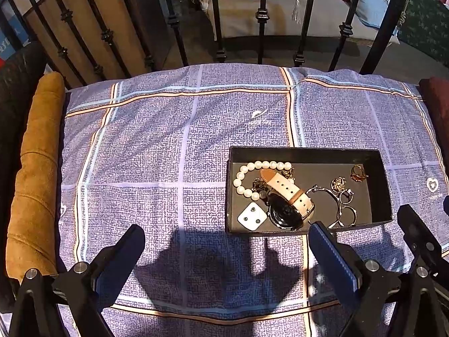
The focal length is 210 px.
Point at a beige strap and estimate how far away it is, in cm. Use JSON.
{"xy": [289, 199], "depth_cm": 18.3}
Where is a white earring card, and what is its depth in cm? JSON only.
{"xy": [252, 216], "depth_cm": 23.3}
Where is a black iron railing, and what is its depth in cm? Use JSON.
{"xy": [261, 14], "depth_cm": 40.0}
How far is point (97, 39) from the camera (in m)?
0.46
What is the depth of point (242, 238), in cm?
22.6
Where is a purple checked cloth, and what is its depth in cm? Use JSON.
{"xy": [167, 157], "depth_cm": 26.6}
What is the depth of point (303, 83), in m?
0.29
